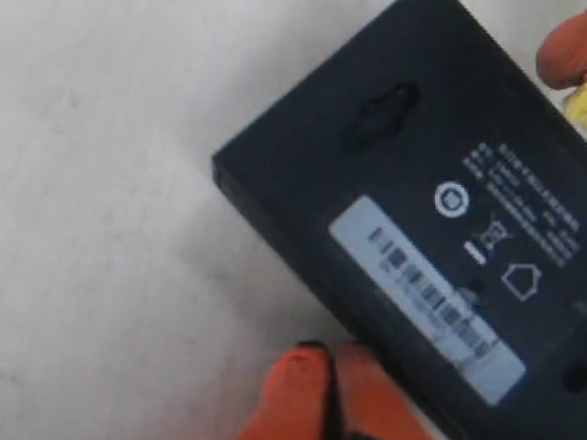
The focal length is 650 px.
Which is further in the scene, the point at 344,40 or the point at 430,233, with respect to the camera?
the point at 344,40

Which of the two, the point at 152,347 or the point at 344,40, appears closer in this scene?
the point at 152,347

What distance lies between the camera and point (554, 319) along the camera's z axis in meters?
0.107

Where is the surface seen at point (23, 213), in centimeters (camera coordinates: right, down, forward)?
(-4.5, -0.1, 11.3)

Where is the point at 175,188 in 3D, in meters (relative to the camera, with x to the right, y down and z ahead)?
(-0.022, -0.006, 0.122)

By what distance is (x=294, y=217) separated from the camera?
0.331 feet

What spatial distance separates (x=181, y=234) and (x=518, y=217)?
0.195ft

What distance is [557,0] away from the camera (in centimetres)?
16.7

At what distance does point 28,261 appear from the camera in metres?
0.111

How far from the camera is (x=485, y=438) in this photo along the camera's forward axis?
0.328ft

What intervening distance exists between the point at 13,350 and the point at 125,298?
0.061ft

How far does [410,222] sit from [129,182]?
51 mm

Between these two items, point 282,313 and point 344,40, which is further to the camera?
point 344,40

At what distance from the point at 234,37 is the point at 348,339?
65 mm

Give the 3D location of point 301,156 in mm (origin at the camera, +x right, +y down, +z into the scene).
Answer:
(1, -10, 103)

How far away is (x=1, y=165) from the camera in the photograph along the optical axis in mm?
114

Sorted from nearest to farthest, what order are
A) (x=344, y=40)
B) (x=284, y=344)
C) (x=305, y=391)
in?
(x=305, y=391), (x=284, y=344), (x=344, y=40)

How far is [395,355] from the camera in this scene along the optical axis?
0.102 m

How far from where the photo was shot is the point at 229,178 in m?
0.102

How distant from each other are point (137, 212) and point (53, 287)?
19mm

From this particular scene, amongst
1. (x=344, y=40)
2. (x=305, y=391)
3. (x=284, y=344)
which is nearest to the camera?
(x=305, y=391)

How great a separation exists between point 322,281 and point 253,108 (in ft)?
0.150

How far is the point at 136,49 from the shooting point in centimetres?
12.8
